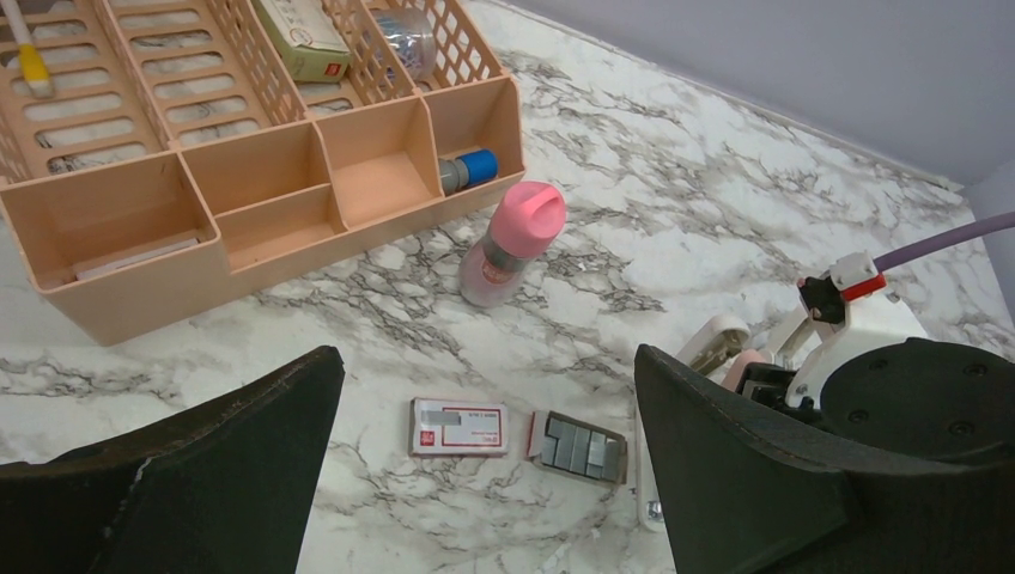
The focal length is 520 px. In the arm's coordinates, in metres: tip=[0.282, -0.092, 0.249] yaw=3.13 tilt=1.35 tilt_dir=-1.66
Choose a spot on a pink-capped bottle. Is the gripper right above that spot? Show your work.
Pink-capped bottle: at (527, 221)
Going straight down, the gripper lands at: (378, 469)
Gap right in the image ≈ 0.058 m
Gap up in the image ≈ 0.128 m
Image right, in the arm's axes = (cos(yaw), sin(yaw)) = (cos(3.13), sin(3.13)) = (-1.000, 0.012)
Image up, in the arm's axes = (-sin(yaw), cos(yaw)) = (-0.012, -1.000)
Move = gap right * image right + gap up * image up = 0.058 * (-1.000, 0.012) + 0.128 * (-0.012, -1.000) = (-0.060, -0.127) m
New position = tip + move = (0.282, -0.092) + (-0.060, -0.127) = (0.222, -0.219) m
Length of the move = sqrt((-0.060)^2 + (-0.127)^2) = 0.140 m
Lined up (within 0.02 m)? 0.140 >= 0.02, so no
